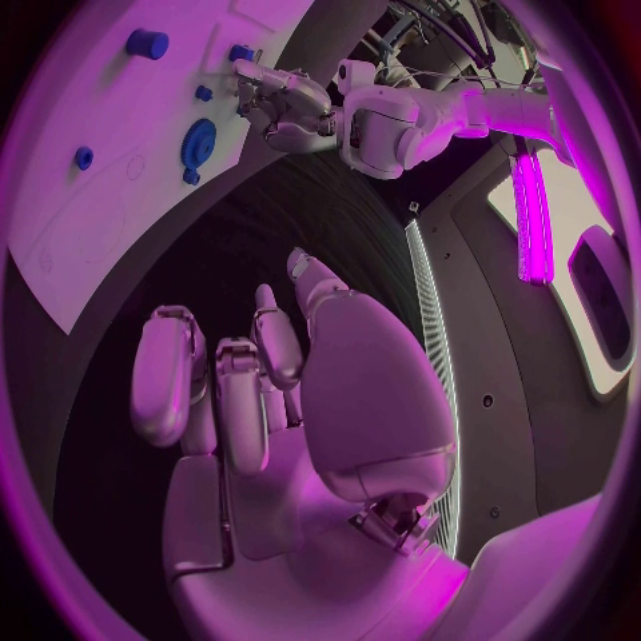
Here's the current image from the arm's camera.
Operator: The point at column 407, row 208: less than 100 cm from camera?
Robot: no
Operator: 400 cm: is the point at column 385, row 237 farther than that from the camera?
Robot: no
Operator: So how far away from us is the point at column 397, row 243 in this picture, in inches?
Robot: around 82.7 in
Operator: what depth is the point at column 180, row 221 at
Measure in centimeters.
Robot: around 25.8 cm
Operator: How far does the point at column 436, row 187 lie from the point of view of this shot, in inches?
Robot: around 88.7 in
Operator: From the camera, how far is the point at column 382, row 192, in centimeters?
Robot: around 244.3 cm
